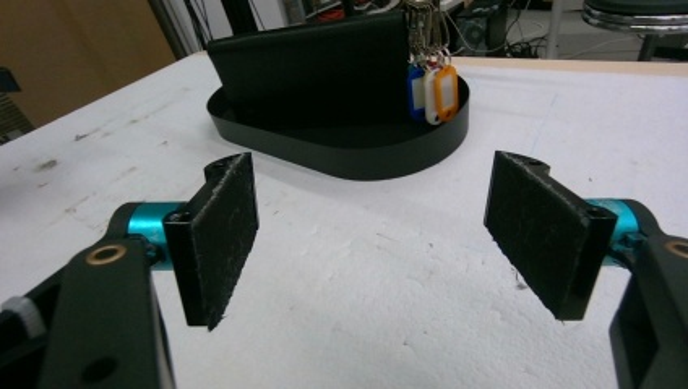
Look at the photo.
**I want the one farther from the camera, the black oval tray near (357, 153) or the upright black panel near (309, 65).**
The upright black panel lies farther out.

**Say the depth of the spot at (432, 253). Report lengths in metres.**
I'd estimate 0.206 metres.

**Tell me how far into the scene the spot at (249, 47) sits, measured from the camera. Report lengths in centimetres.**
Looks like 31.8 centimetres.

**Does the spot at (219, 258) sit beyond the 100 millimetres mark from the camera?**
No

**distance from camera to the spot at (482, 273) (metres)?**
Its depth is about 0.189 metres.

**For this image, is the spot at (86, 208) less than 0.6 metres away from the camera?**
Yes

